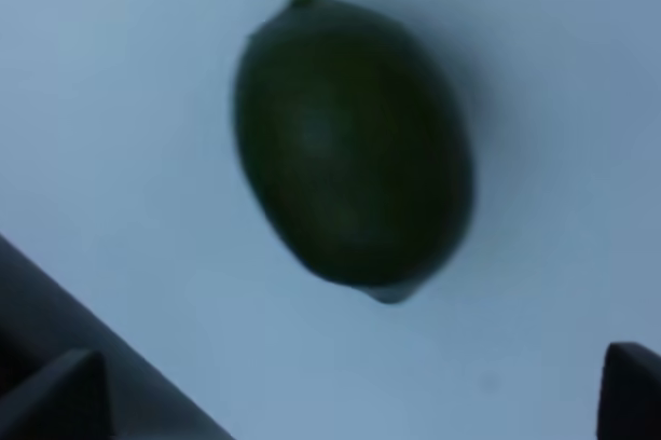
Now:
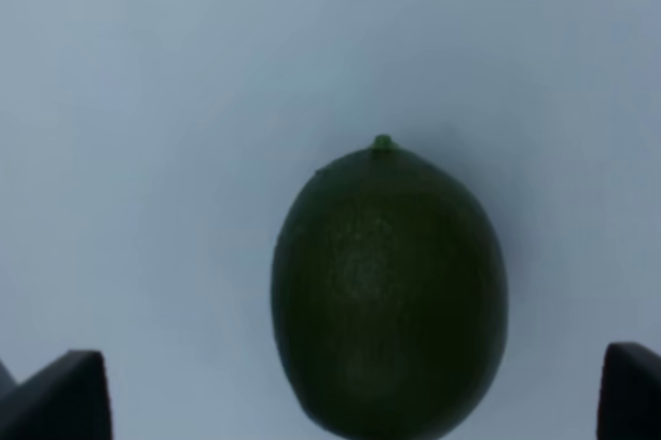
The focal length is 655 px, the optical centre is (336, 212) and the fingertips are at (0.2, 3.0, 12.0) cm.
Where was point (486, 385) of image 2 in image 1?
[470, 206]
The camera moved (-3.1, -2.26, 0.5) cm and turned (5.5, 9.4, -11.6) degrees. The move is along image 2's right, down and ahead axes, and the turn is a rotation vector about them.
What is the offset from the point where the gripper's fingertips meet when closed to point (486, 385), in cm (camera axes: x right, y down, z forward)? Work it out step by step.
Same point in image 1: (470, 206)
Lens distortion: small
Corrected for the turn = (470, 206) rotated by (-5.5, -9.4, 11.6) degrees = (354, 284)
Parallax in x = 354 - 486 = -132 px
Pixels from centre = 354 - 336 = 18 px
Depth = (focal length * move right - pixels from centre * move ahead) / parallax = (655 * (-3.1) - 18 * 0.5) / (-132) = (-2030.5 - 9) / (-132) = -2039.5 / (-132) = 15.5 cm
Right of the camera = (x - centre x) * depth / focal length = (486 - 336) * 15.5 / 655 = 3.5 cm
Down from the camera = (y - centre y) * depth / focal length = (385 - 212) * 15.5 / 655 = 4.1 cm
Offset = (right, down, depth) - fingertips = (3.5, 4.1, 15.5) - (0.2, 3.0, 12.0) = (3.3, 1.1, 3.5) cm
Is that point where the fingertips would close? no
